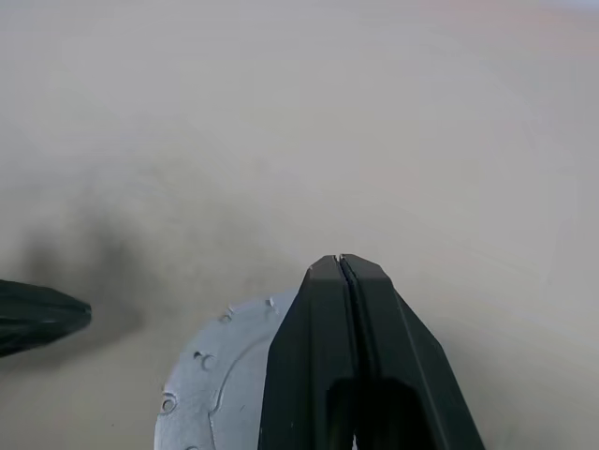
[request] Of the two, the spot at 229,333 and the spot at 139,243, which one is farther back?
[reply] the spot at 139,243
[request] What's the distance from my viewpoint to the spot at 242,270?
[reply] around 18.8cm
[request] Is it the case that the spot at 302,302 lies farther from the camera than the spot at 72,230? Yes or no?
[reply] no
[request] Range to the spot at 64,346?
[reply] around 15.9cm
